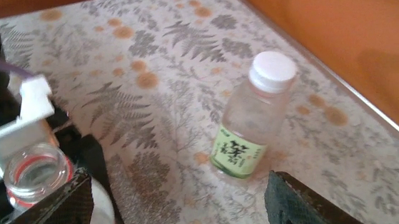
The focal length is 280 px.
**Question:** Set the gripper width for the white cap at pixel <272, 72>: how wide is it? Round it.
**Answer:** about 4 cm

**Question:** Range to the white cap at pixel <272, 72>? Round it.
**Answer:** about 24 cm

